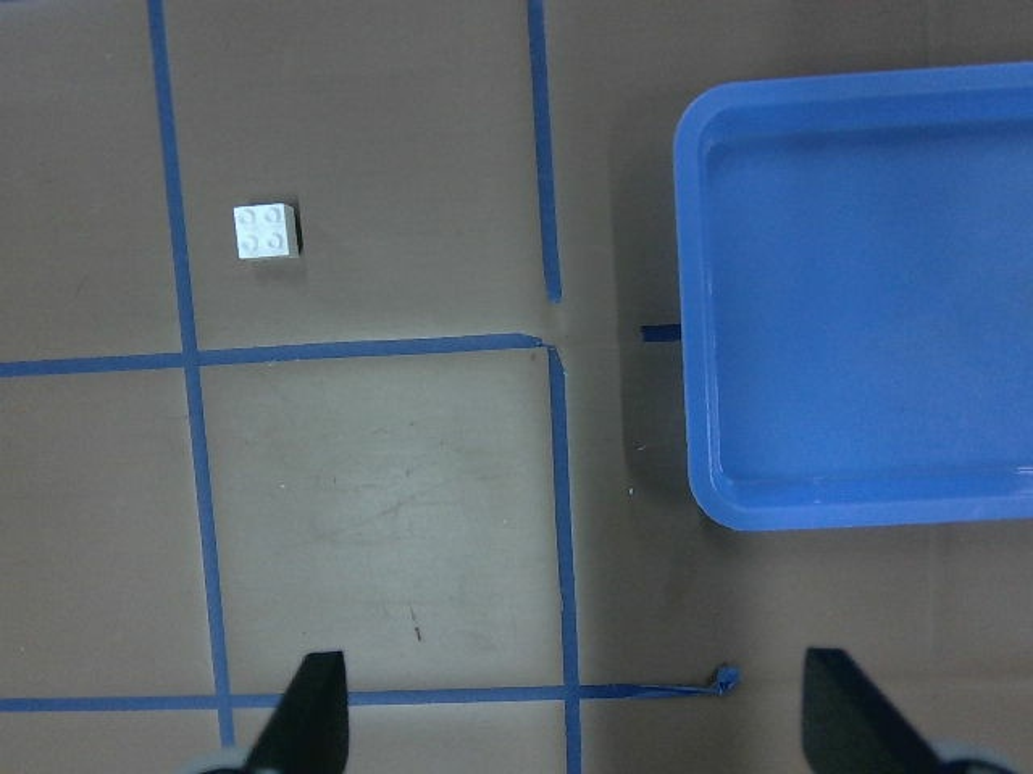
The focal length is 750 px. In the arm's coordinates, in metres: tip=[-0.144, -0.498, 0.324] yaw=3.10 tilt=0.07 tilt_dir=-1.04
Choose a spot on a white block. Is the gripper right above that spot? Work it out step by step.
White block: pixel (267, 233)
Spot straight below the gripper: (562, 447)
Error right in the image ≈ -0.181 m
Error up in the image ≈ 0.142 m
Image right, in the arm's axes = (cos(yaw), sin(yaw)) = (cos(3.10), sin(3.10)) = (-0.999, 0.042)
Image up, in the arm's axes = (-sin(yaw), cos(yaw)) = (-0.042, -0.999)
Move = error right * image right + error up * image up = -0.181 * (-0.999, 0.042) + 0.142 * (-0.042, -0.999) = (0.175, -0.149) m
Goal = tip + move = (-0.144, -0.498) + (0.175, -0.149) = (0.031, -0.647) m
Distance to move = sqrt(0.175^2 + (-0.149)^2) = 0.230 m
Lined up (within 0.02 m)? 0.230 >= 0.02, so no
